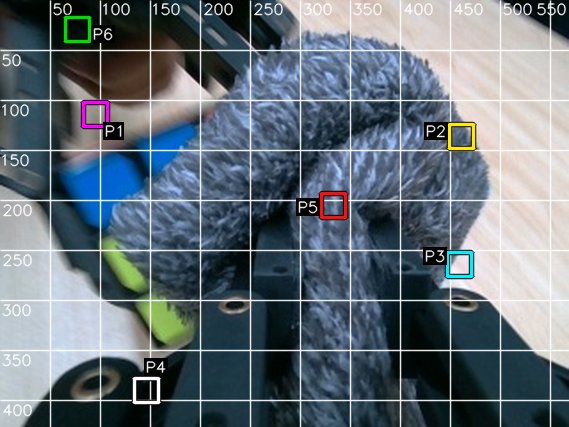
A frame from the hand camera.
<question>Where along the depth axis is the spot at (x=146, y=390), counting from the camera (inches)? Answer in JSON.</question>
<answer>{"answer_in": 2.4}</answer>
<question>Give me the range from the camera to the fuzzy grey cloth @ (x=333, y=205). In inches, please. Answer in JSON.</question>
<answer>{"answer_in": 3.3}</answer>
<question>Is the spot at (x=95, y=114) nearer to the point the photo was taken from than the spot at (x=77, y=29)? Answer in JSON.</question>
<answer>{"answer": false}</answer>
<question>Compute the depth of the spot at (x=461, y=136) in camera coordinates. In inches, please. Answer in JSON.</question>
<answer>{"answer_in": 3.7}</answer>
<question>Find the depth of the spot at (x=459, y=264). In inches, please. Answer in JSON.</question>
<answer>{"answer_in": 9.0}</answer>
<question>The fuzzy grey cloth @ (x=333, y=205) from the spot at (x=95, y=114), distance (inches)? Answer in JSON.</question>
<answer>{"answer_in": 10.4}</answer>
